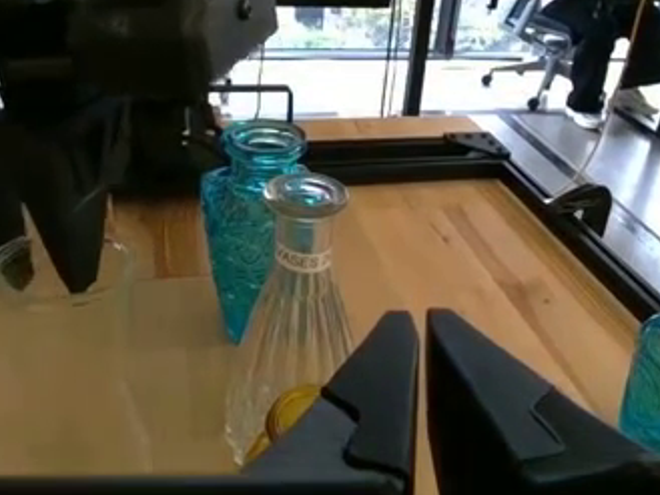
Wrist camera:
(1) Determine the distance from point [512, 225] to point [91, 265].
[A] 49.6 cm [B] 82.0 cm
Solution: A
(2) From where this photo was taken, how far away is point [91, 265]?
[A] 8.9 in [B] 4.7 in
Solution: A
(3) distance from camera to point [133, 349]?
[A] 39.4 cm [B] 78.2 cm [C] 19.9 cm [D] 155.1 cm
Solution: A
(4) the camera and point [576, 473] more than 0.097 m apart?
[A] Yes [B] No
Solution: B
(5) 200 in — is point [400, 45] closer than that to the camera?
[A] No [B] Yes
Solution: B
